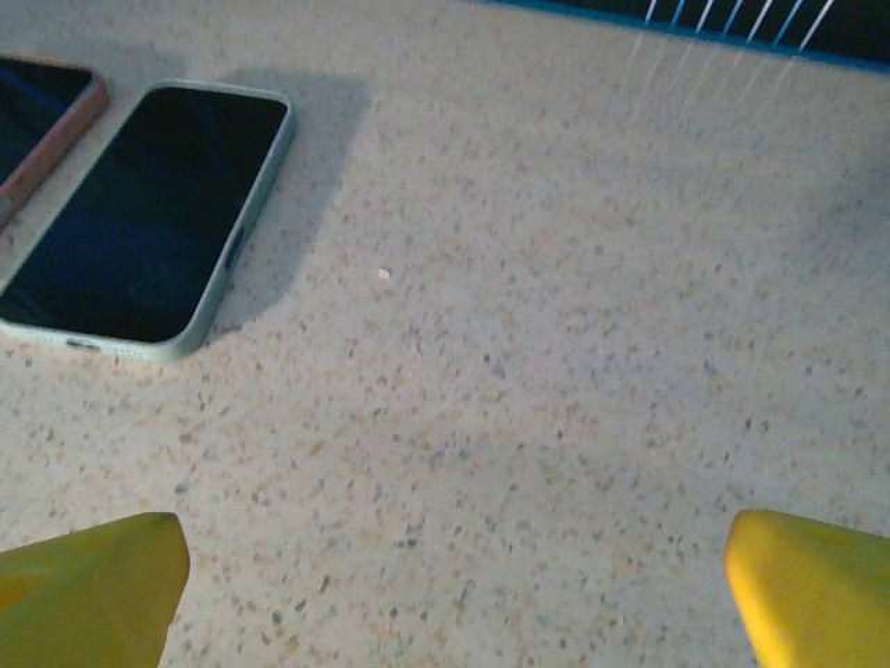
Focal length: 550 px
Along the approach axis, how far is the phone case at (63, 135) ahead of the jaws?
Answer: 19.0 centimetres
What's the planar correction from the current tool axis to the phone case at (63, 135)?
Answer: left: 17.6 centimetres / up: 4.7 centimetres
